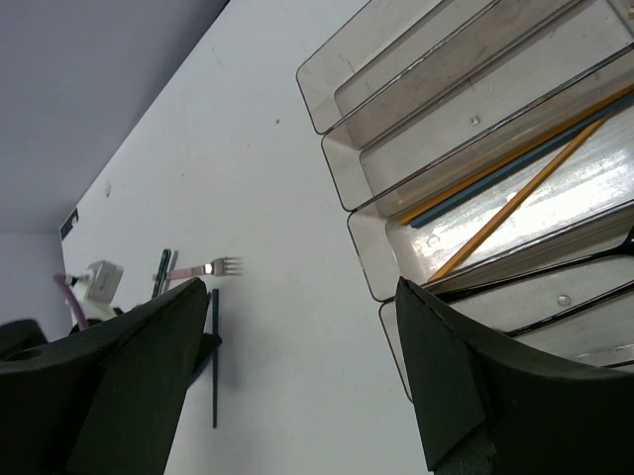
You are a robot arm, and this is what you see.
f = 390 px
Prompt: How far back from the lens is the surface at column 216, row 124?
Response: The surface at column 216, row 124 sits about 54.8 centimetres away.

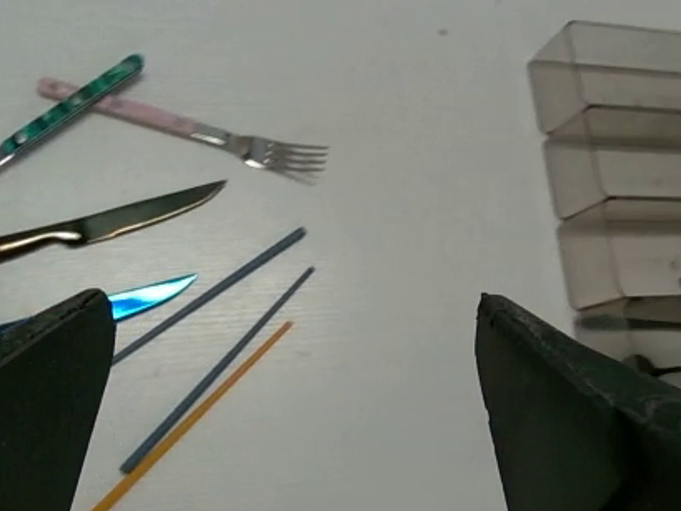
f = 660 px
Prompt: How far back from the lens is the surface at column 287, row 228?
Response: The surface at column 287, row 228 sits about 48.8 centimetres away.

